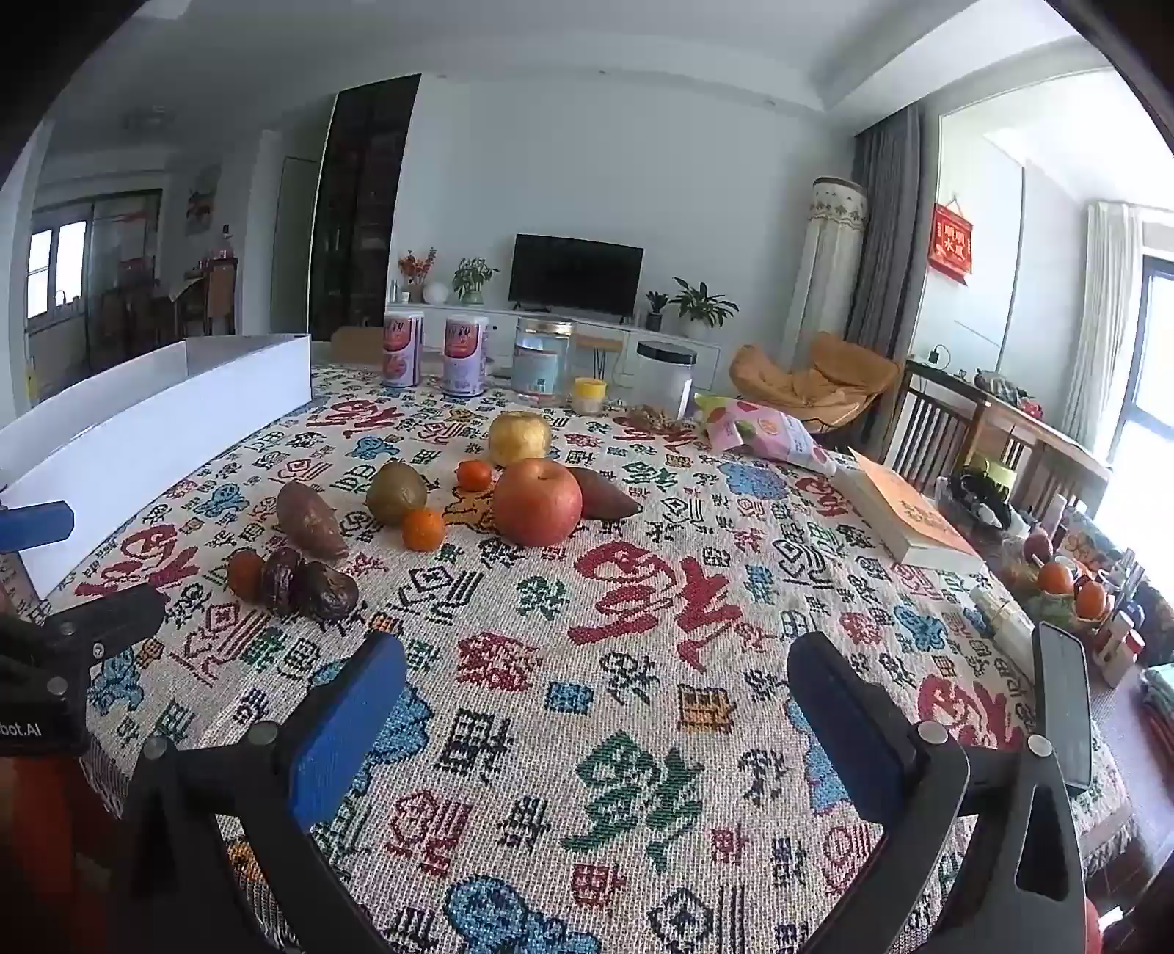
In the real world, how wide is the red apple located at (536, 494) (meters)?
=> roughly 0.066 meters
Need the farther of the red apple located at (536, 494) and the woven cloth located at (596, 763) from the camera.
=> The red apple is further.
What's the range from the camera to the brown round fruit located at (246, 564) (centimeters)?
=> Maybe 22.1 centimeters.
